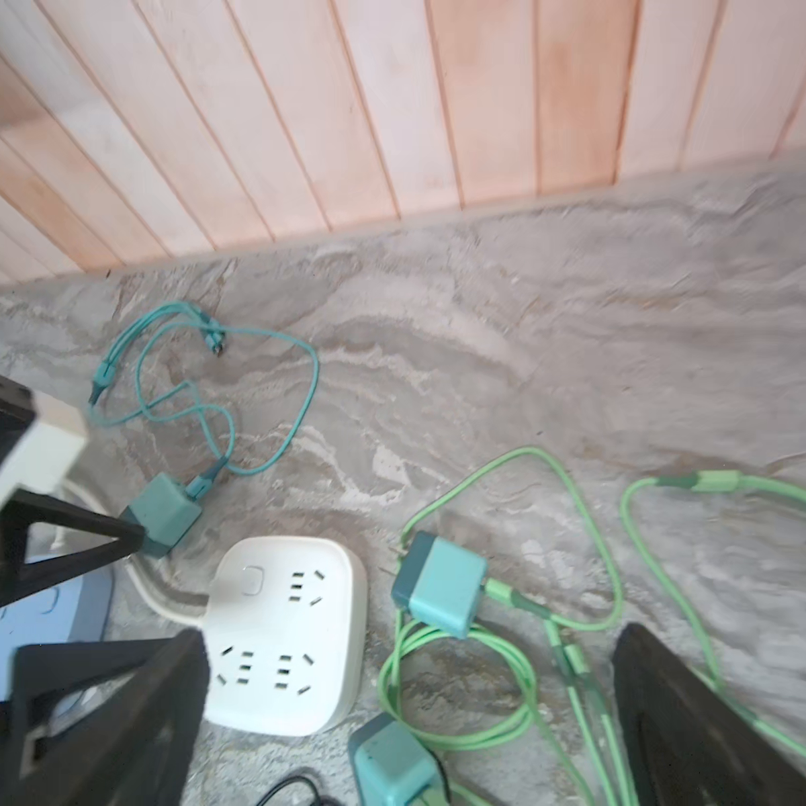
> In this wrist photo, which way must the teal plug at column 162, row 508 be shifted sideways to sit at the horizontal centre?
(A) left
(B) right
B
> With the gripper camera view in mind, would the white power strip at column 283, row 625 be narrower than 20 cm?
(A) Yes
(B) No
A
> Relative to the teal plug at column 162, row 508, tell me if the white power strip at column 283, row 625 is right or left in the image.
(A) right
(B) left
A
